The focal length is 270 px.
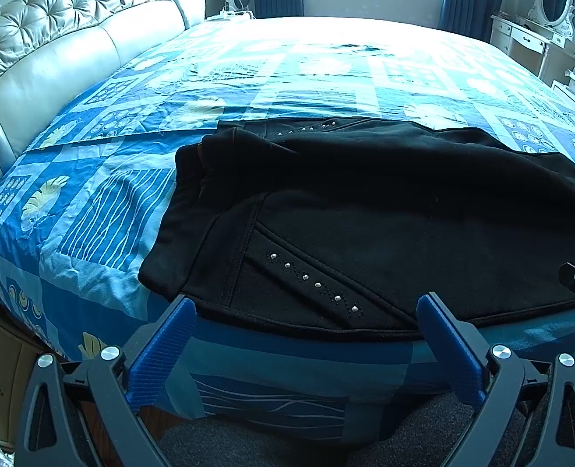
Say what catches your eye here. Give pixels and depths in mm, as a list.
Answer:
- black pants (394, 217): 241 mm
- bed (306, 68): 545 mm

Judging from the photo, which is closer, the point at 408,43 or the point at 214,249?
the point at 214,249

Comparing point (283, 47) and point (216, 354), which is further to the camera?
point (283, 47)

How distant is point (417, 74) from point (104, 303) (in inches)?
29.51

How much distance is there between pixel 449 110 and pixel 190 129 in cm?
46.2

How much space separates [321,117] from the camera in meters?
0.36

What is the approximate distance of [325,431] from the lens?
21.5cm

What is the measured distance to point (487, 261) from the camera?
202mm

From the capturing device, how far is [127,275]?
23.5cm

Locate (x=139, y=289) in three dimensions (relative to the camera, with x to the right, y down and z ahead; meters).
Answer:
(-0.141, 0.054, 0.226)

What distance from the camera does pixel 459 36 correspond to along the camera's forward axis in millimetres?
987

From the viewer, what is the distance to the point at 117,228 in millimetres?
281

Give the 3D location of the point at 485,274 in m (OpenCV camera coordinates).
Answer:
(0.178, 0.040, 0.195)

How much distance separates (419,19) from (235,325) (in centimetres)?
334.4

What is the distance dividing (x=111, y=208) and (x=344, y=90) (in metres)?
0.44

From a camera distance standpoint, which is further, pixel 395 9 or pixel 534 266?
pixel 395 9

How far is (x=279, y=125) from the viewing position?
1.197 ft

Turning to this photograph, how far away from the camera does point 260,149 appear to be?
0.27 m
